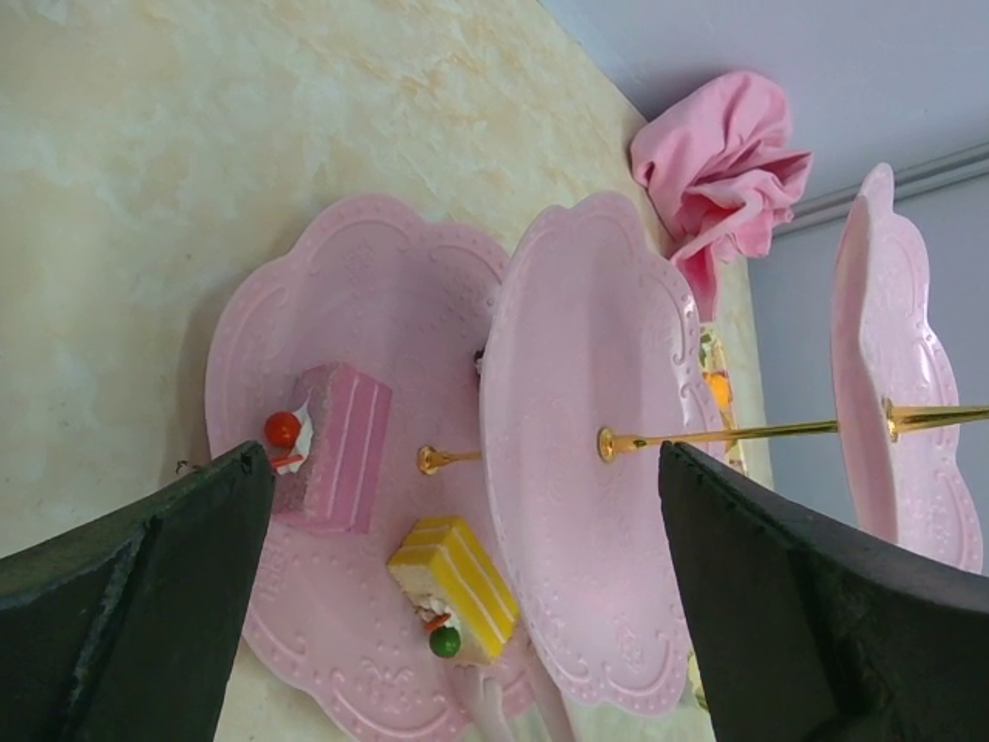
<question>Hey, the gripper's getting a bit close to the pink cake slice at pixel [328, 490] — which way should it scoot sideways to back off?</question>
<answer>Right.</answer>
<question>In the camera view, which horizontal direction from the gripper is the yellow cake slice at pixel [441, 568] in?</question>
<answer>Left.</answer>
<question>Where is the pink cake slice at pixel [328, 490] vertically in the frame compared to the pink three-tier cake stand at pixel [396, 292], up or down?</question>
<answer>Down.</answer>
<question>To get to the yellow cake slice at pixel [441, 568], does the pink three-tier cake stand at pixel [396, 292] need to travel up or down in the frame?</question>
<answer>Down.</answer>
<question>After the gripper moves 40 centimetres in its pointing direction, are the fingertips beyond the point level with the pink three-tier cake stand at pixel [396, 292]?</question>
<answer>Yes.</answer>
